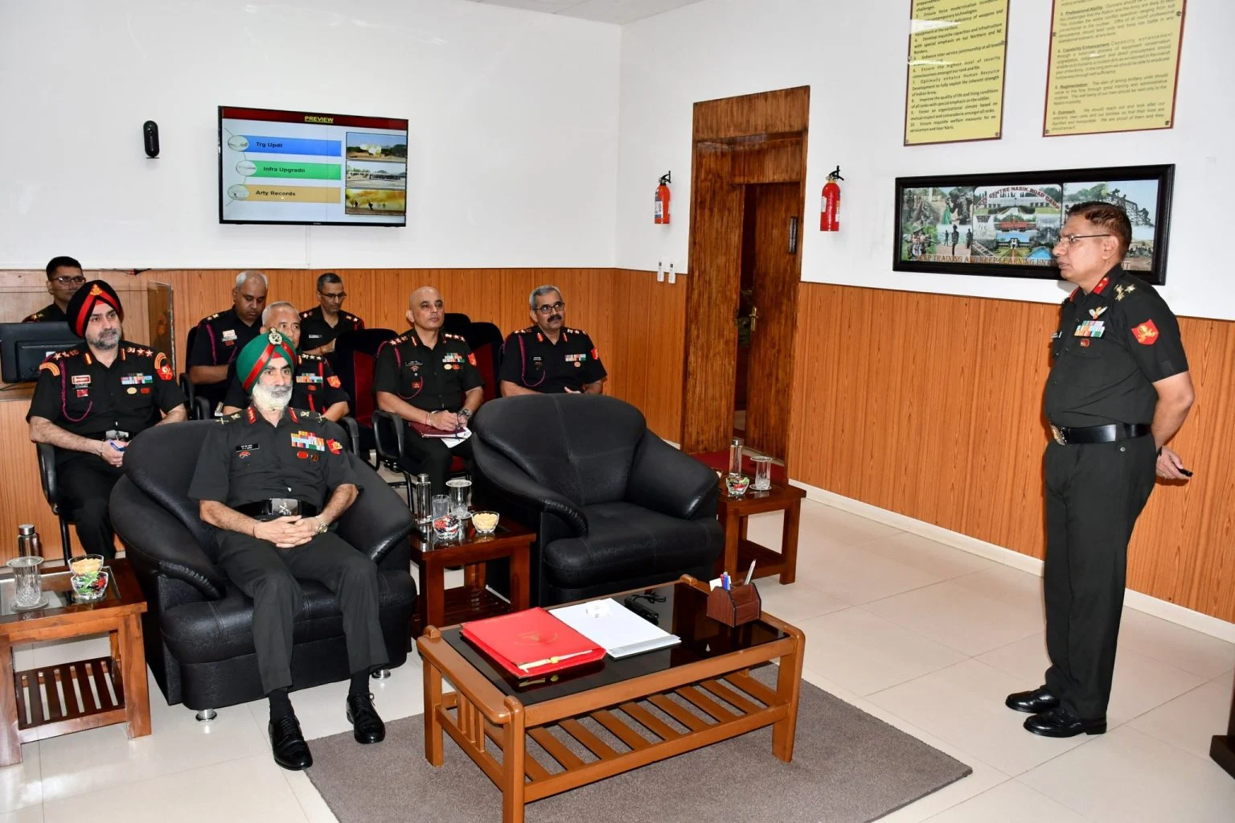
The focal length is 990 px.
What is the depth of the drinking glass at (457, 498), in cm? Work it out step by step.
Endpoints: (459, 477), (459, 519)
Actual size ≈ 16.8 cm
Size in the image = 519 − 477 = 42 px
Depth = focal length × actual size ÷ size in the image = 990 × 16.8 ÷ 42 = 396.0 cm
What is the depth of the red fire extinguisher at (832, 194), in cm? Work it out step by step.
Endpoints: (837, 165), (832, 232)
Actual size ≈ 39.8 cm
Size in the image = √((837 − 832)² + (232 − 165)²) = 67 px
Depth = focal length × actual size ÷ size in the image = 990 × 39.8 ÷ 67 = 588.1 cm
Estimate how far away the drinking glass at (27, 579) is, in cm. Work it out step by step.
Endpoints: (25, 556), (25, 610)
Actual size ≈ 16.4 cm
Size in the image = 610 − 556 = 54 px
Depth = focal length × actual size ÷ size in the image = 990 × 16.4 ÷ 54 = 300.7 cm
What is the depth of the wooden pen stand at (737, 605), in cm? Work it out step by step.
Endpoints: (706, 605), (761, 605)
Actual size ≈ 17.2 cm
Size in the image = 761 − 706 = 55 px
Depth = focal length × actual size ÷ size in the image = 990 × 17.2 ÷ 55 = 309.6 cm
